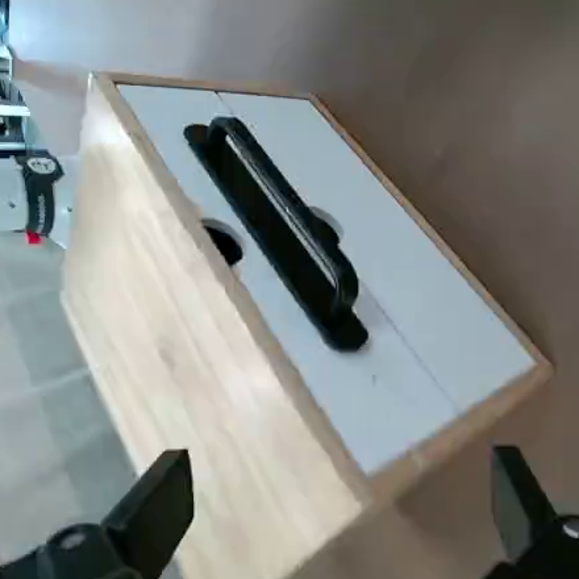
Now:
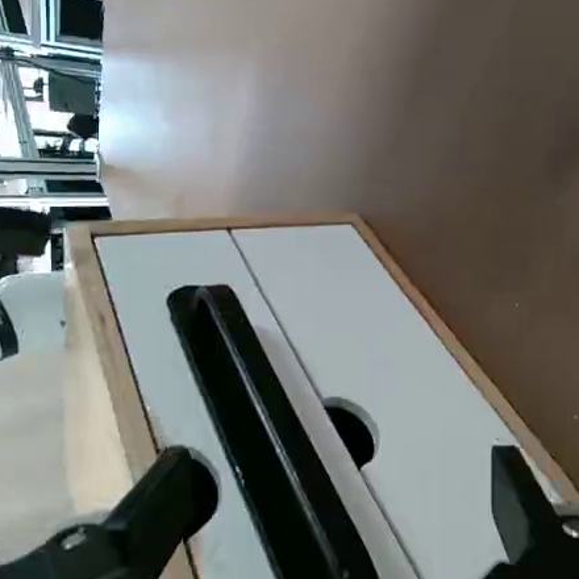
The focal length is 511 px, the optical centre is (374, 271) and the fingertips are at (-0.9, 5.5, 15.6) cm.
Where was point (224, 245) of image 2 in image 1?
[214, 102]
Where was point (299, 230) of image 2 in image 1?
[270, 99]
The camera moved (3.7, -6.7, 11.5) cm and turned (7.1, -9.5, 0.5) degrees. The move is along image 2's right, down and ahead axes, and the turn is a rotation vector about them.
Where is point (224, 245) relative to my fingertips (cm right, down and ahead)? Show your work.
Same point in image 1: (214, 102)
Lens distortion: small
Corrected for the turn = (214, 102) rotated by (-7.1, 9.5, -0.5) degrees = (306, 176)
Parallax in x = 306 - 224 = 82 px
Pixels from centre = 306 - 374 = -68 px
Depth = (focal length * move right - pixels from centre * move ahead) / parallax = (511 * 3.7 - (-68) * 11.5) / 82 = (1890.7 - (-782)) / 82 = 2672.7 / 82 = 32.6 cm
Right of the camera = (x - centre x) * depth / focal length = (224 - 374) * 32.6 / 511 = -9.6 cm
Down from the camera = (y - centre y) * depth / focal length = (245 - 271) * 32.6 / 511 = -1.7 cm
Offset = (right, down, depth) - fingertips = (-9.6, -1.7, 32.6) - (-0.9, 5.5, 15.6) = (-8.7, -7.2, 17.0) cm
Is that point where the fingertips would close? no
